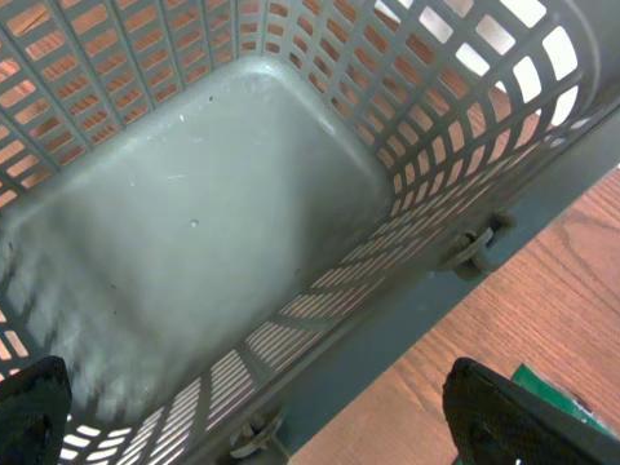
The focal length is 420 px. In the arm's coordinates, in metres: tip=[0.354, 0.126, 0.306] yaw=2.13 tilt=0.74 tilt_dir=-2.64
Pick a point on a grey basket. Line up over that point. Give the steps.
Grey basket: at (363, 120)
Going straight down, the gripper lands at: (231, 362)
Error right in the image ~ 0.117 m
Error up in the image ~ 0.218 m
Image right, in the arm's axes = (cos(yaw), sin(yaw)) = (cos(2.13), sin(2.13)) = (-0.531, 0.848)
Image up, in the arm's axes = (-sin(yaw), cos(yaw)) = (-0.848, -0.531)
Move = error right * image right + error up * image up = 0.117 * (-0.531, 0.848) + 0.218 * (-0.848, -0.531) = (-0.247, -0.017) m
New position = tip + move = (0.354, 0.126) + (-0.247, -0.017) = (0.107, 0.109) m
Length of the move = sqrt((-0.247)**2 + (-0.017)**2) = 0.248 m
Lined up to begin with (within 0.02 m)? 0.248 >= 0.02, so no
